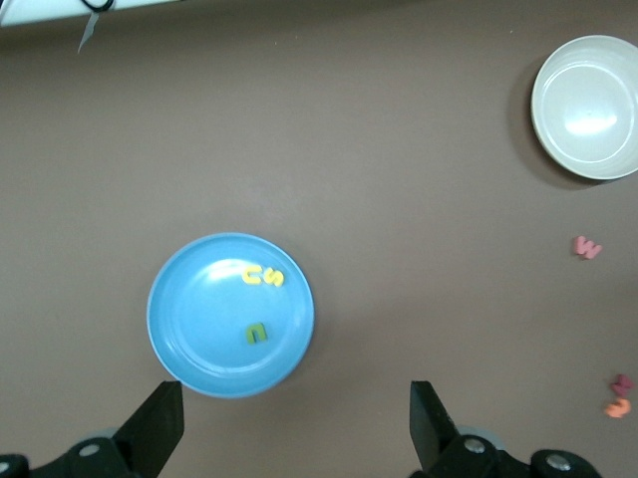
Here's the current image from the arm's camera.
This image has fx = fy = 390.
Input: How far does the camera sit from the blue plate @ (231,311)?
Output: About 483 mm.
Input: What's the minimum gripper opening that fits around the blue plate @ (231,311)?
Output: About 197 mm.
